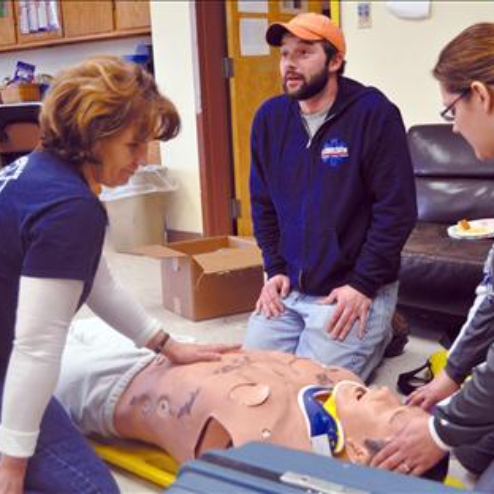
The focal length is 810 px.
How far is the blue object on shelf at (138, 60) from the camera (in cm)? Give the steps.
Edges: (123, 56), (149, 60)
Physical size ~ 18.4 cm
Apparent size = sqrt((149 - 123)**2 + (60 - 56)**2) = 26 px
Depth = focal length * physical size / apparent size = 810 * 18.4 / 26 = 573.2 cm
